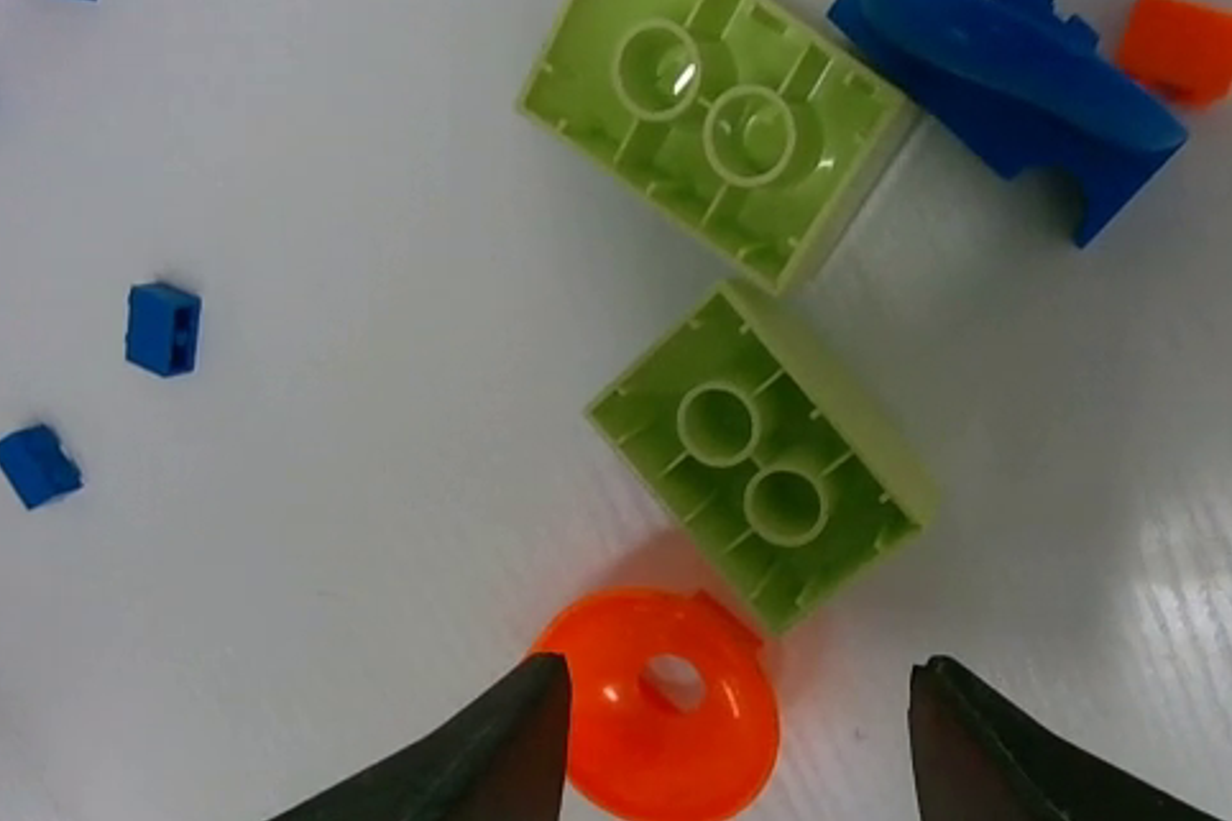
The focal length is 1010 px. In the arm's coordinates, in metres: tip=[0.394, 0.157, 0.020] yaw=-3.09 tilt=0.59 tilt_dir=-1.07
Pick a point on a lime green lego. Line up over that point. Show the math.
Lime green lego: at (750, 126)
Where the gripper would land: (756, 650)
Error right in the picture ≈ -0.002 m
Error up in the picture ≈ 0.077 m
Picture right, in the arm's axes = (cos(yaw), sin(yaw)) = (cos(-3.09), sin(-3.09)) = (-0.999, -0.052)
Picture up, in the arm's axes = (-sin(yaw), cos(yaw)) = (0.052, -0.999)
Move = error right × picture right + error up × picture up = -0.002 × (-0.999, -0.052) + 0.077 × (0.052, -0.999) = (0.006, -0.077) m
Goal = tip + move = (0.394, 0.157) + (0.006, -0.077) = (0.400, 0.080) m
Distance to move = √(0.006² + (-0.077)²) = 0.077 m
Lined up already (within 0.02 m)? 0.077 ≥ 0.02, so no
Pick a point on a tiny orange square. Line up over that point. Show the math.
Tiny orange square: at (1182, 44)
Where the gripper would land: (756, 650)
Error right in the picture ≈ 0.054 m
Error up in the picture ≈ 0.087 m
Picture right, in the arm's axes = (cos(yaw), sin(yaw)) = (cos(-3.09), sin(-3.09)) = (-0.999, -0.052)
Picture up, in the arm's axes = (-sin(yaw), cos(yaw)) = (0.052, -0.999)
Move = error right × picture right + error up × picture up = 0.054 × (-0.999, -0.052) + 0.087 × (0.052, -0.999) = (-0.049, -0.090) m
Goal = tip + move = (0.394, 0.157) + (-0.049, -0.090) = (0.345, 0.067) m
Distance to move = √((-0.049)² + (-0.090)²) = 0.102 m
Lined up already (within 0.02 m)? 0.102 ≥ 0.02, so no
